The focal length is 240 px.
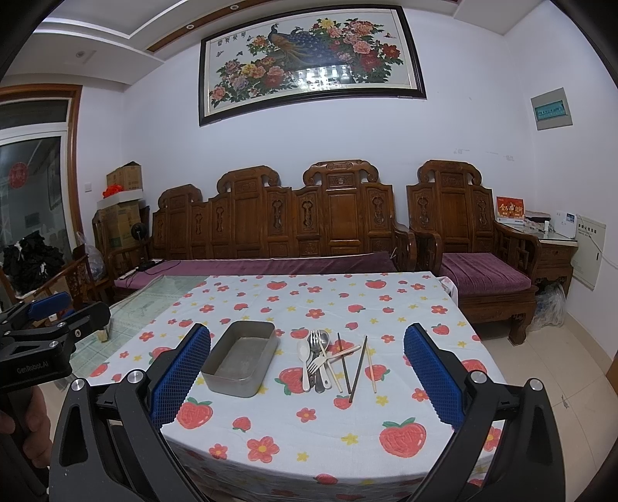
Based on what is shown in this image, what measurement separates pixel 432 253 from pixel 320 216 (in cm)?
81.6

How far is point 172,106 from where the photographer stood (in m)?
1.64

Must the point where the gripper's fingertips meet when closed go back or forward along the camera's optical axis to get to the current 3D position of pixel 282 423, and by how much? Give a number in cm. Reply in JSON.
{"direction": "forward", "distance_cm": 21.7}

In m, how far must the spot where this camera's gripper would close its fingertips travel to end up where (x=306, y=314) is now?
0.59

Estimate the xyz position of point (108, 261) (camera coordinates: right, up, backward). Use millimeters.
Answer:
(-1581, -5, -1403)

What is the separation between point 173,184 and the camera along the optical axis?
1864 millimetres

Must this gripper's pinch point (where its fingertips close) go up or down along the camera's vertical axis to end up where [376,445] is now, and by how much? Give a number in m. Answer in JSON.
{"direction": "down", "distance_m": 0.259}

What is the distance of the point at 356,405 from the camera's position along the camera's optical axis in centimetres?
37.3

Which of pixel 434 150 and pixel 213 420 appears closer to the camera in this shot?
pixel 213 420

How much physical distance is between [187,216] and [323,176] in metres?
1.19

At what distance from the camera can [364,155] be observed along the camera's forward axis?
1.52 metres

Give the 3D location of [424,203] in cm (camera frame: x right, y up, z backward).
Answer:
(80.8, 39.3, -146.9)

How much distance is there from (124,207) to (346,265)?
199.9cm

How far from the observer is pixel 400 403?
358 millimetres

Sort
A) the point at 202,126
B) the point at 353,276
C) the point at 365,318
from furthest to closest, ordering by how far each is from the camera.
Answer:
the point at 202,126 → the point at 353,276 → the point at 365,318

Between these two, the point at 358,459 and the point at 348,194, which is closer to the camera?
the point at 358,459

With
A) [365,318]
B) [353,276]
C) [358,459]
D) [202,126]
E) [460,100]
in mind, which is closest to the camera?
[358,459]

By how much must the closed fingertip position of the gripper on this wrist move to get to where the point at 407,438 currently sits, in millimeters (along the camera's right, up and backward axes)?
(162, -254, -152)

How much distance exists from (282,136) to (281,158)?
0.18m

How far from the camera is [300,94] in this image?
4.754ft

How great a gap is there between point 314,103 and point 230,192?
0.94 m

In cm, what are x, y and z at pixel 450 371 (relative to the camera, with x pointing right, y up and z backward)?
(5.5, -4.3, -7.2)

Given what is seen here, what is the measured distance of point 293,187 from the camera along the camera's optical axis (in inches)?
66.12

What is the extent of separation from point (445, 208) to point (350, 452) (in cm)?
160.5

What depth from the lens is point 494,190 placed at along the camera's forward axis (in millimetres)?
1325

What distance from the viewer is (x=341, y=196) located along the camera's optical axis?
158.6cm

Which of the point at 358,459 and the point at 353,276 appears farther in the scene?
the point at 353,276
